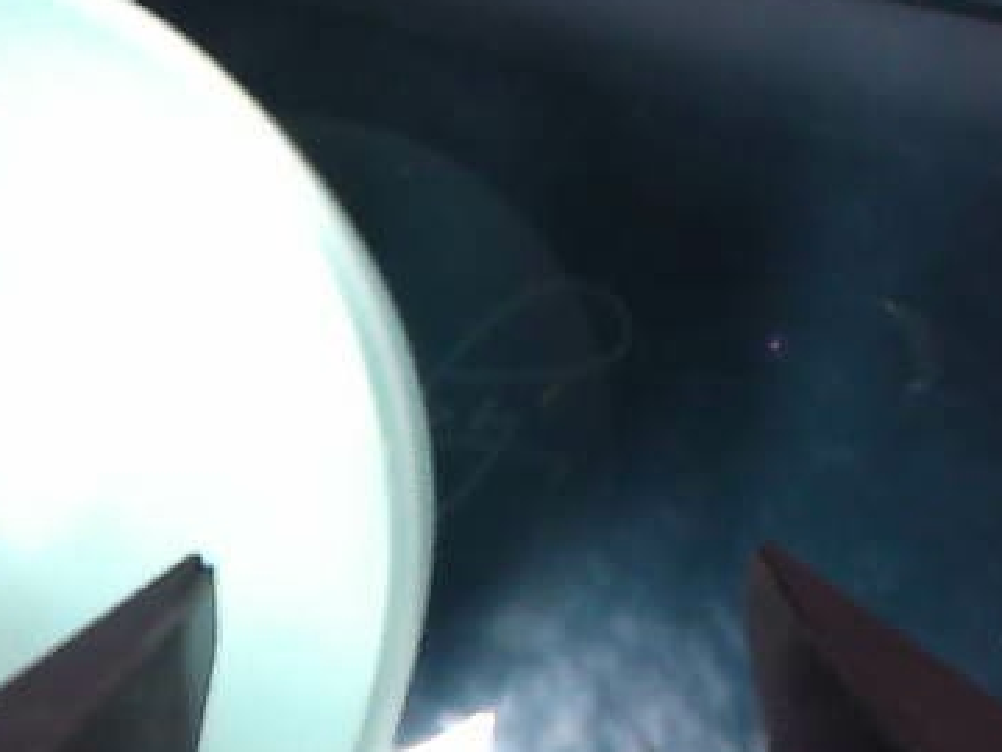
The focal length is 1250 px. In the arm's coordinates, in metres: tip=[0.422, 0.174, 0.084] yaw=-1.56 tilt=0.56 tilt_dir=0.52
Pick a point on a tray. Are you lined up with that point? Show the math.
Tray: pixel (889, 240)
Where the gripper would land: (576, 554)
Gap right in the picture ≈ 0.040 m
Gap up in the picture ≈ 0.041 m
Picture right, in the arm's axes = (cos(yaw), sin(yaw)) = (cos(-1.56), sin(-1.56)) = (0.011, -1.000)
Picture up, in the arm's axes = (-sin(yaw), cos(yaw)) = (1.000, 0.011)
Move = gap right × picture right + gap up × picture up = 0.040 × (0.011, -1.000) + 0.041 × (1.000, 0.011) = (0.041, -0.040) m
New position = tip + move = (0.422, 0.174) + (0.041, -0.040) = (0.463, 0.134) m
Distance to move = √(0.041² + (-0.040)²) = 0.057 m
Lined up (within 0.02 m)? 0.057 ≥ 0.02, so no
